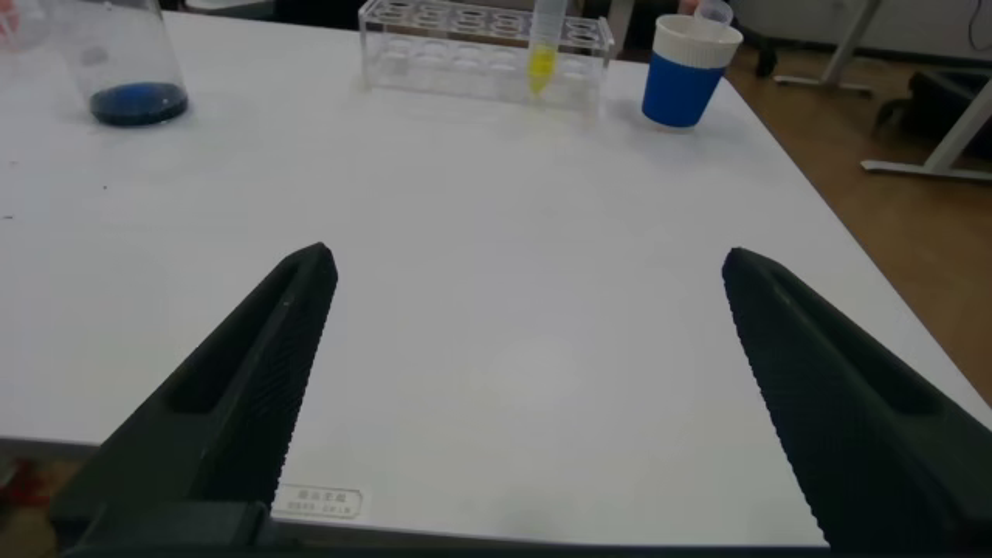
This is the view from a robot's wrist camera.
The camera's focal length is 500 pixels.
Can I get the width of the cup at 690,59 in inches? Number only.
2.5

